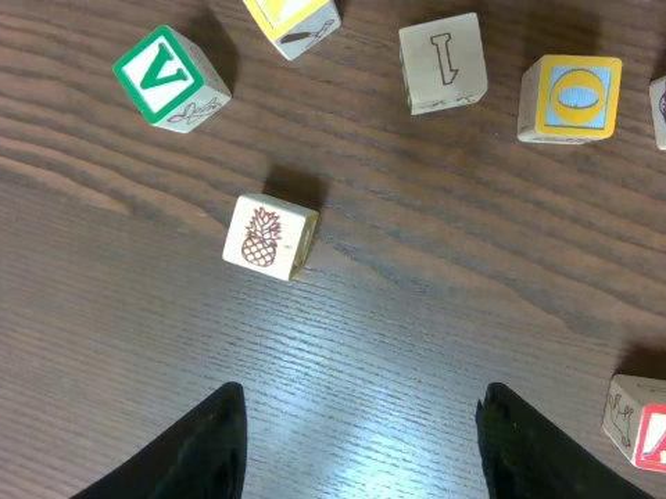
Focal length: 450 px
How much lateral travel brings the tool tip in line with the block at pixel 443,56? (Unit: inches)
1.3 to the right
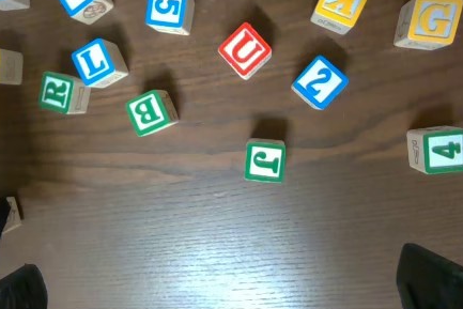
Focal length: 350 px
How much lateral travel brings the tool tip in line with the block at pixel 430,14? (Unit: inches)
5.9 to the right
